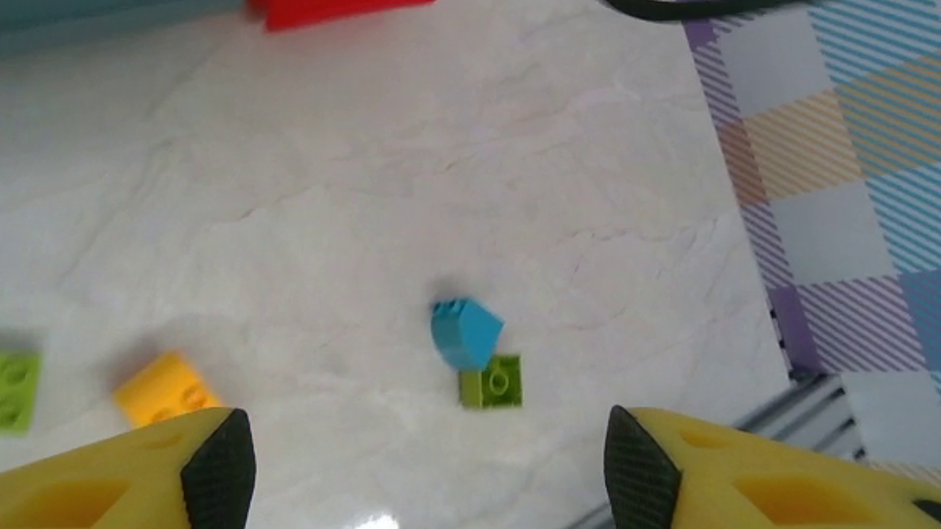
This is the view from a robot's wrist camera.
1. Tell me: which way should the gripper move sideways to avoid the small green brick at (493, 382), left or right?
Left
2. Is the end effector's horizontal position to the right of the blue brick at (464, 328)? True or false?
False
